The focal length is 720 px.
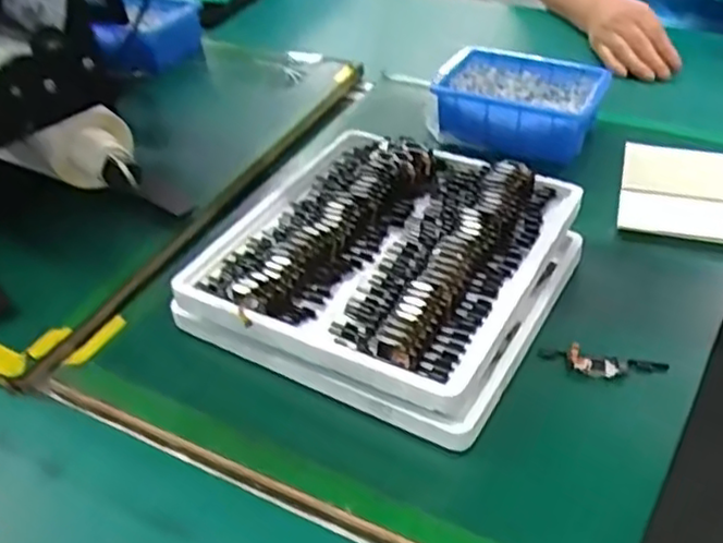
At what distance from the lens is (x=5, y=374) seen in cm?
44.9

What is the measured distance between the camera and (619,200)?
1.849 feet

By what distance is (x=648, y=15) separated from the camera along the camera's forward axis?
0.771 metres

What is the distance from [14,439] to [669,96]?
660 mm

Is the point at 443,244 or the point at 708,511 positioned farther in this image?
the point at 443,244

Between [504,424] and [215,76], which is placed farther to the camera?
[215,76]

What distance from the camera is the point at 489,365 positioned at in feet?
1.323

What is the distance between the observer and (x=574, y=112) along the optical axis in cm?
58.9

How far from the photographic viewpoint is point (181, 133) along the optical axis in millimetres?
691

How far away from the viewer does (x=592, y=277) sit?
0.509 meters

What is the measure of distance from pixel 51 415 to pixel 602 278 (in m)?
0.369

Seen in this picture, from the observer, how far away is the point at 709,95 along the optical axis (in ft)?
2.421

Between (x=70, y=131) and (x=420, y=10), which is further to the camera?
(x=420, y=10)

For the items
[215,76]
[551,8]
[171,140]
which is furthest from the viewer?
[551,8]

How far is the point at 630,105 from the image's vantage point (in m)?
0.710

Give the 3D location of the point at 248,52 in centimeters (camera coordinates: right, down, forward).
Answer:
(-12.6, -24.5, 81.6)

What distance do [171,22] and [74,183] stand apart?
286 millimetres

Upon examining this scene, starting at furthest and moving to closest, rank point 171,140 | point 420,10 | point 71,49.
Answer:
point 420,10 > point 171,140 > point 71,49

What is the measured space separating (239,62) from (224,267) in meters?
0.426

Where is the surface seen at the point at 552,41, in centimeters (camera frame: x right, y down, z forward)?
(22.8, -27.4, 85.5)

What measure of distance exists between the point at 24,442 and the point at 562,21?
74.5 centimetres

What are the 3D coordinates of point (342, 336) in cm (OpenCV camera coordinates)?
(-1.0, 3.6, 40.2)

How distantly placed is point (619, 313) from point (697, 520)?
0.534 ft
